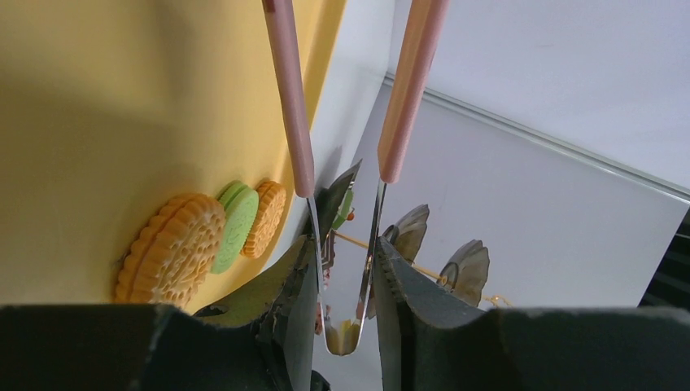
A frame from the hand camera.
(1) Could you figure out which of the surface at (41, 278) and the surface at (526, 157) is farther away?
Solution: Farther: the surface at (526, 157)
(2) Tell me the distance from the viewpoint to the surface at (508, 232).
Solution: I'd say 0.981 m.
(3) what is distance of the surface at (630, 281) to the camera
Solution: Around 0.965 m.
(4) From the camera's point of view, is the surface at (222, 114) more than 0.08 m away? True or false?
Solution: True
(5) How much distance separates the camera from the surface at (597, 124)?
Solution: Close to 0.770 m.
